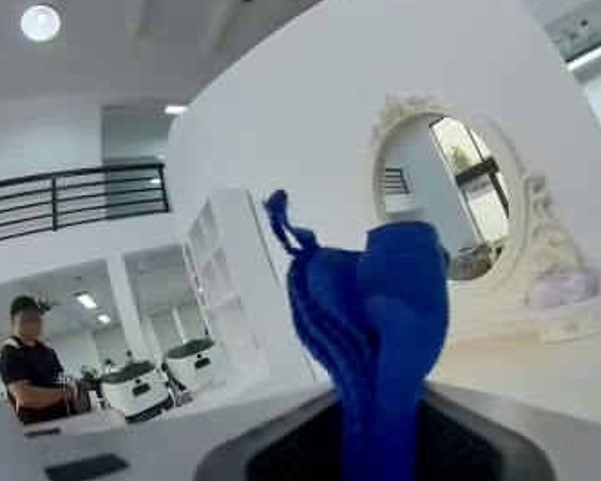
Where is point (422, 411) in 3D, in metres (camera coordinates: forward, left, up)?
(0.072, -0.036, -0.055)

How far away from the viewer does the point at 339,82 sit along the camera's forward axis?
1006 mm

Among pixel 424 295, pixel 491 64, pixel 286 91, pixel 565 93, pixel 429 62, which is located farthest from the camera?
pixel 286 91

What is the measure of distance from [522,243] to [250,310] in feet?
4.396

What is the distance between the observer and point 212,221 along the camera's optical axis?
1.695 metres

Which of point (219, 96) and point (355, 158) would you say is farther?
point (219, 96)

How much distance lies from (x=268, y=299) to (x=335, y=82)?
1.173 meters

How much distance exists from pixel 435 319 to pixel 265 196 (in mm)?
1540

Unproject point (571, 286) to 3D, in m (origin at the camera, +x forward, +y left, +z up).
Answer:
(0.383, -0.550, -0.102)

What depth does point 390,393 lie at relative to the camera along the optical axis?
0.074 metres

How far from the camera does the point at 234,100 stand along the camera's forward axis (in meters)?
1.809

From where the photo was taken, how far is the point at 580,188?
1.354ft

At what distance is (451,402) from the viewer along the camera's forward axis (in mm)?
68

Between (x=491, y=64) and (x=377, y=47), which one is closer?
(x=491, y=64)

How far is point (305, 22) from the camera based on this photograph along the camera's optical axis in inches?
45.38

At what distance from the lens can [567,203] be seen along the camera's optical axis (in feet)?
1.448

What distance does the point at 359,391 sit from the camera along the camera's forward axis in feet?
0.259

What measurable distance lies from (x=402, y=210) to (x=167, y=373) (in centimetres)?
278.5

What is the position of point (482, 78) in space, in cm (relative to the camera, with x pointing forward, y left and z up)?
(56.6, -46.7, 45.6)

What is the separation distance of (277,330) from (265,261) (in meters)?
0.405

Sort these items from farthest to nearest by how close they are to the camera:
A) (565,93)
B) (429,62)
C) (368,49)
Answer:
(368,49) → (429,62) → (565,93)

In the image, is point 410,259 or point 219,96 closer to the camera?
point 410,259

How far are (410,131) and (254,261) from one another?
1.142 meters
